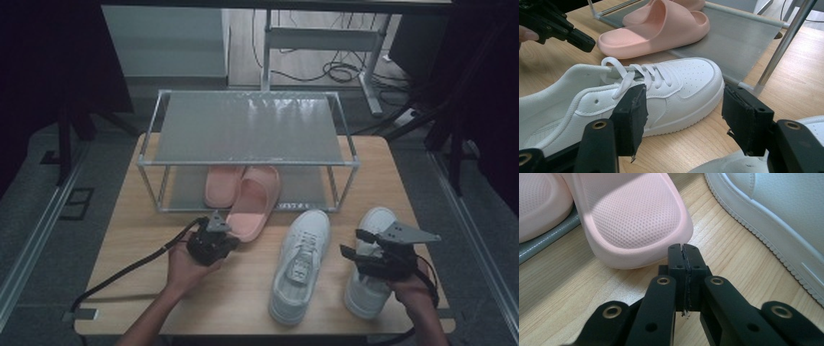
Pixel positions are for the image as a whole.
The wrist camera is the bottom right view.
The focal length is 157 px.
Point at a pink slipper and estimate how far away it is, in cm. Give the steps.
Pixel: (633, 219)
Opposite edges: (583, 228), (677, 191)
Apparent size = sqrt((677 - 583)**2 + (228 - 191)**2) = 101 px
Physical size ~ 8.0 cm
Depth = focal length * physical size / apparent size = 157 * 8.0 / 101 = 12.4 cm
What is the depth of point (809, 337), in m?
0.05
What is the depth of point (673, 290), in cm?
6.9
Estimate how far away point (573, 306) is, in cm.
13.2
